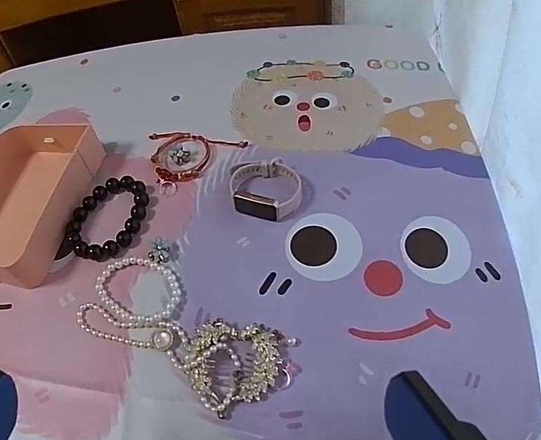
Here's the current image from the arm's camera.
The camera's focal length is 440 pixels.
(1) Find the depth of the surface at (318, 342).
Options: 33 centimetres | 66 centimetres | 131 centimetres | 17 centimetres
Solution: 33 centimetres
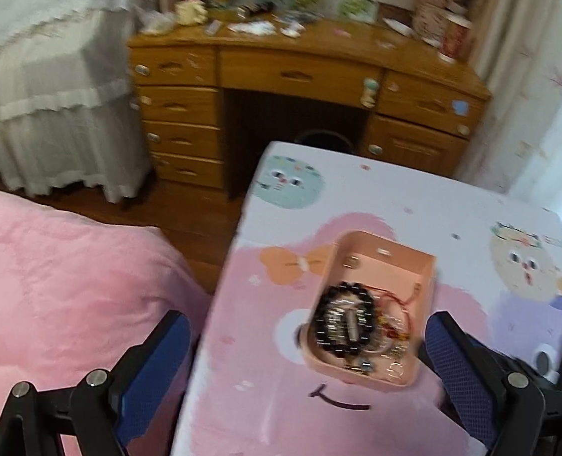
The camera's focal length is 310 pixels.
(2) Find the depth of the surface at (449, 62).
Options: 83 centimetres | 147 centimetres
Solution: 83 centimetres
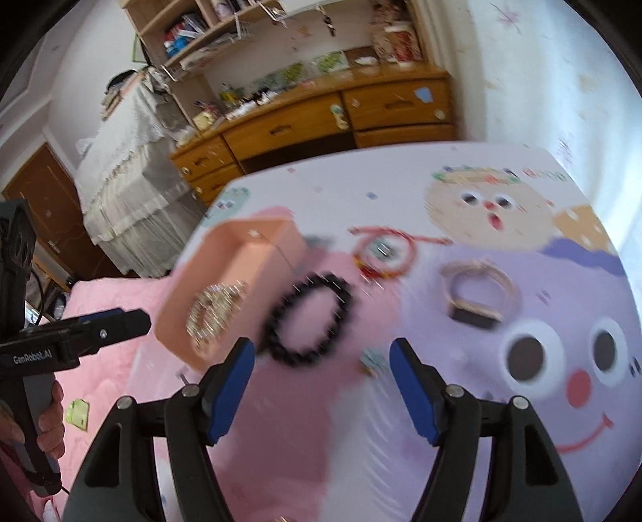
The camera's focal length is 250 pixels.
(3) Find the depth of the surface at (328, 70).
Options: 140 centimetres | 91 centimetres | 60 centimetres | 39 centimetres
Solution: 91 centimetres
